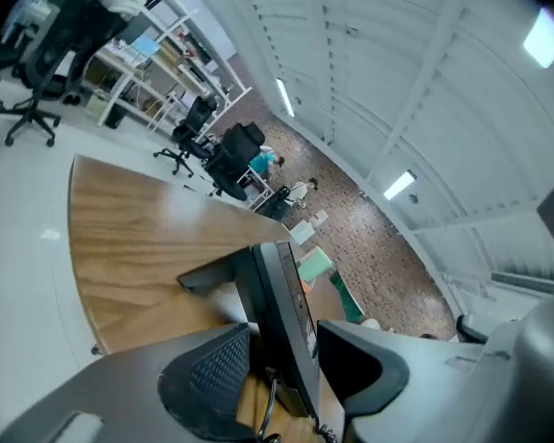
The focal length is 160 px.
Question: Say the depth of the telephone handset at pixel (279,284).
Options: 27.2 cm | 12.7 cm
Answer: 12.7 cm

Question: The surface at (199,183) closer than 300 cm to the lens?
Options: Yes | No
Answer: Yes

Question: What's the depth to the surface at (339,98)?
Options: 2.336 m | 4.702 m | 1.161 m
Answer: 2.336 m

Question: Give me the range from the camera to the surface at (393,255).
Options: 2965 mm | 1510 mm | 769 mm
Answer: 2965 mm

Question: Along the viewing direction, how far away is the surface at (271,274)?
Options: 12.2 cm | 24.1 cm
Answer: 12.2 cm

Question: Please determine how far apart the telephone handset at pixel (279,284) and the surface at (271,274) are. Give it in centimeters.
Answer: 1.4 cm

